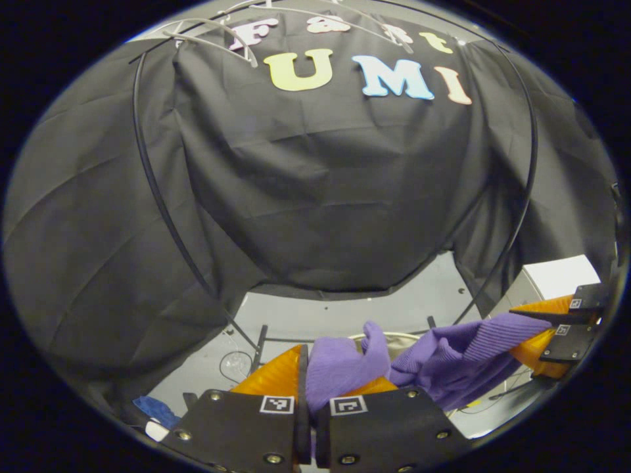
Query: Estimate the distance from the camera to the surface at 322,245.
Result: 1.097 m
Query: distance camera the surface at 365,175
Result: 0.874 m
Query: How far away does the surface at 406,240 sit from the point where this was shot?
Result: 1.085 m
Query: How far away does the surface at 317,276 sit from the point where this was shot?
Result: 1.242 m
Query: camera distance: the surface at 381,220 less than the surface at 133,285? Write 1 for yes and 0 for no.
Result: 0
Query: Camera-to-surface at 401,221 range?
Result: 1.010 m
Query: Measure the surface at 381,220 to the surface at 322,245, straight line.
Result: 0.338 m
